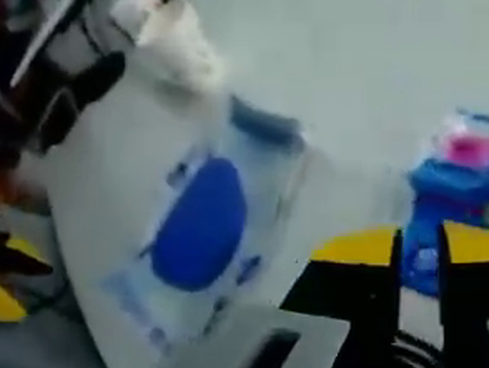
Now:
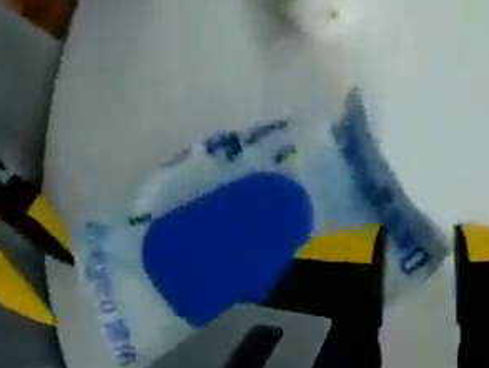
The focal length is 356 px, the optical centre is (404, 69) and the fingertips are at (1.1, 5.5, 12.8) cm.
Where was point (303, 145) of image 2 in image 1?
[220, 140]
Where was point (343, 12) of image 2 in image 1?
[214, 66]
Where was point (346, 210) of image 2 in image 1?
[259, 159]
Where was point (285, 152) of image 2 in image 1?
[211, 150]
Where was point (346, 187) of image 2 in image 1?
[255, 145]
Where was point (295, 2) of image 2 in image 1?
[182, 73]
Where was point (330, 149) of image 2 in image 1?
[235, 131]
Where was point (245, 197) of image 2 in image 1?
[198, 186]
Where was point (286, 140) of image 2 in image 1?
[209, 144]
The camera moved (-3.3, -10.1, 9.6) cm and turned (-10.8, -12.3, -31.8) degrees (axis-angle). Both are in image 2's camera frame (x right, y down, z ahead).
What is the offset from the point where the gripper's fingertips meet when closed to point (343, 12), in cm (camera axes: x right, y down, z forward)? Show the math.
In image 1: (214, 66)
Lens distortion: too large to triangulate
Depth ≈ 22.3 cm
Right of the camera ≈ -3.9 cm
Down from the camera ≈ -3.7 cm
Offset = (right, down, depth) − fingertips = (-3.9, -3.7, 22.3) − (1.1, 5.5, 12.8) = (-5.0, -9.2, 9.5) cm
Would the fingertips close on that exact spot? no
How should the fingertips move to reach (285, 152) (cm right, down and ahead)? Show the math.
In image 1: (211, 150)
Lens distortion: too large to triangulate
Depth ≈ 17.6 cm
Right of the camera ≈ -6.2 cm
Down from the camera ≈ 4.3 cm
Offset = (right, down, depth) − fingertips = (-6.2, 4.3, 17.6) − (1.1, 5.5, 12.8) = (-7.3, -1.2, 4.8) cm
Would the fingertips close on that exact spot? no
